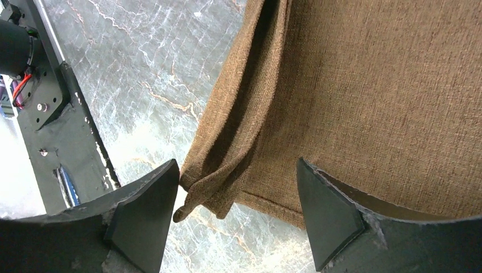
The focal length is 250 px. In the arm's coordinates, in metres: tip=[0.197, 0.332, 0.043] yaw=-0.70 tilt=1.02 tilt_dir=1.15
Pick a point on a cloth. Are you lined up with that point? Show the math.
Cloth: pixel (347, 90)
Where the gripper would land if it went straight down: (246, 164)
Offset right in the picture ~ 0.062 m
Offset up in the picture ~ 0.047 m
Picture right, in the arm's axes = (cos(yaw), sin(yaw)) = (cos(-0.70), sin(-0.70)) = (0.765, -0.644)
Picture up, in the arm's axes = (-sin(yaw), cos(yaw)) = (0.644, 0.765)
Move = offset right * picture right + offset up * picture up = 0.062 * (0.765, -0.644) + 0.047 * (0.644, 0.765) = (0.078, -0.004) m
Target = tip + move = (0.197, 0.332) + (0.078, -0.004) = (0.275, 0.328) m
Distance to move = sqrt(0.078**2 + (-0.004)**2) = 0.078 m
Lined up (within 0.02 m)? 0.078 >= 0.02, so no
